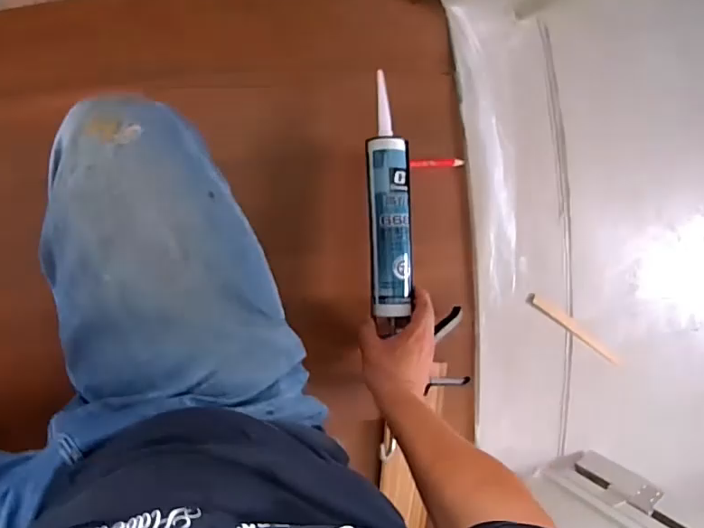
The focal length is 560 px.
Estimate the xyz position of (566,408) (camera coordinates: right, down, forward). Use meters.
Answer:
(0.395, 0.247, 0.940)

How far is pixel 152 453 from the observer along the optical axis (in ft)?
1.20

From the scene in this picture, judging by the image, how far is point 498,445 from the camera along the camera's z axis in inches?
35.13

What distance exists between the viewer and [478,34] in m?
0.82

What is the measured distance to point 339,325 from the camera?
760mm

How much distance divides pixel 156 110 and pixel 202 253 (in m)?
0.16

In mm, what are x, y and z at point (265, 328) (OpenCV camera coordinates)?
(-79, 59, 509)

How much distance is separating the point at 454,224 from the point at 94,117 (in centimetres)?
51.8

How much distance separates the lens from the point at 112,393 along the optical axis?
49.3cm

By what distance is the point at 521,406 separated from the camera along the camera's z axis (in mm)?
898

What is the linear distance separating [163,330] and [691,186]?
1100 mm

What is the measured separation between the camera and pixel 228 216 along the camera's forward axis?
0.52 m

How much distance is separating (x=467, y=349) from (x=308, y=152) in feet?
1.26

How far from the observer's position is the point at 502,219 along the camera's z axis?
833 mm

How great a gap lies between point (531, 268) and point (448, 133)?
25.3 centimetres

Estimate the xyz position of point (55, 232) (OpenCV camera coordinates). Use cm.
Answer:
(-28.2, -3.5, 48.6)

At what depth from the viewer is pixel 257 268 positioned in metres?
0.53

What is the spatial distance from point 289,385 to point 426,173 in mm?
396
